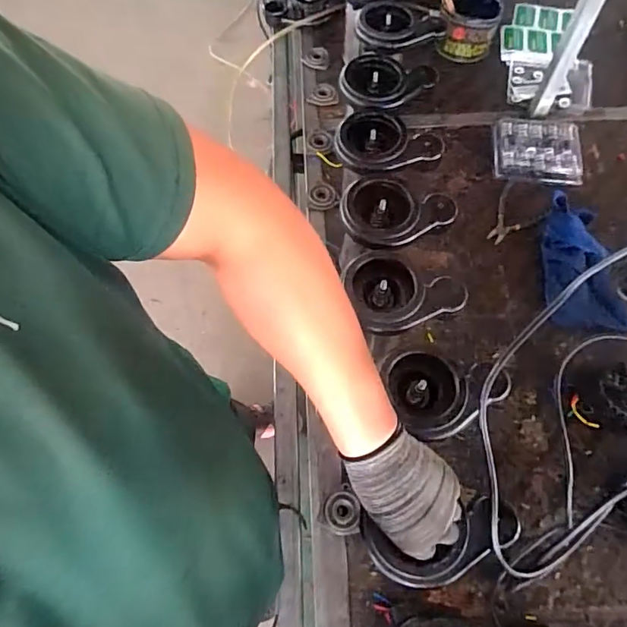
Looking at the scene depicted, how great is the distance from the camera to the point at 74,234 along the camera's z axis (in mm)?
267

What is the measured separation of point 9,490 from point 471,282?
78.4 cm

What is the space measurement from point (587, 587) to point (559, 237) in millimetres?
554

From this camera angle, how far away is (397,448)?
45.3 cm

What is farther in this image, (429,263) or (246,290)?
(429,263)

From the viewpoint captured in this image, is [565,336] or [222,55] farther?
[222,55]

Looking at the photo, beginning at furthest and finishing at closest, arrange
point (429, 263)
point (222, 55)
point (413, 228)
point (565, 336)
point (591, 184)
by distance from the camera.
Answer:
point (222, 55), point (591, 184), point (429, 263), point (565, 336), point (413, 228)

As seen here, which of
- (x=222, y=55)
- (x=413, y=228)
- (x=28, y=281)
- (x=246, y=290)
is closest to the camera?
(x=28, y=281)

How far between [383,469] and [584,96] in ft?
3.32

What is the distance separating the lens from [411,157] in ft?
2.47

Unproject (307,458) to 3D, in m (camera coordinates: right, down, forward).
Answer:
(-0.009, 0.222, 0.731)

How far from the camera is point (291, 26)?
44.22 inches

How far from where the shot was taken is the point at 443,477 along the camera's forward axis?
46.6 centimetres

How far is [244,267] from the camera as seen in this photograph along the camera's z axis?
0.37 m

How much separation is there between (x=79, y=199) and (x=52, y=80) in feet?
0.20

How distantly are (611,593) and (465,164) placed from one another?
759 millimetres

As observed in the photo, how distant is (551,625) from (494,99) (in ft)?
3.20

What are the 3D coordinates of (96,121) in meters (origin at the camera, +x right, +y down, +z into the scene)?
(-0.119, -0.105, 0.260)

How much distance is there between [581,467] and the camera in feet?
2.38

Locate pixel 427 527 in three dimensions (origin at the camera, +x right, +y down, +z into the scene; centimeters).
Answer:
(10.6, 19.9, 44.2)

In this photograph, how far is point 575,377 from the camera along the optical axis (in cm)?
77.8

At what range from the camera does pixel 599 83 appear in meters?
1.08

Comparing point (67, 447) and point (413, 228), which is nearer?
point (67, 447)
